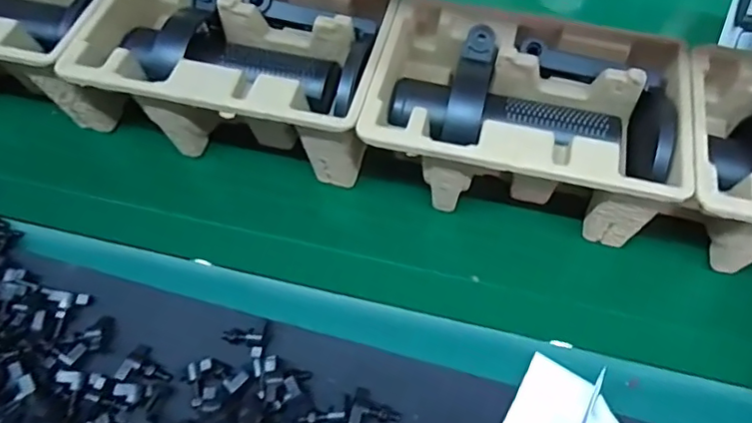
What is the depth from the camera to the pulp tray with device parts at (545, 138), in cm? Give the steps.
Edges: (359, 115), (694, 174)
Physical size parallel to the image plane ≈ 27.0 cm
Size in pixels = √((694 − 359)² + (174 − 115)²) = 340 px
Focal length ≈ 560 px
Depth = focal length × physical size / size in pixels = 560 × 27.0 / 340 = 44.5 cm
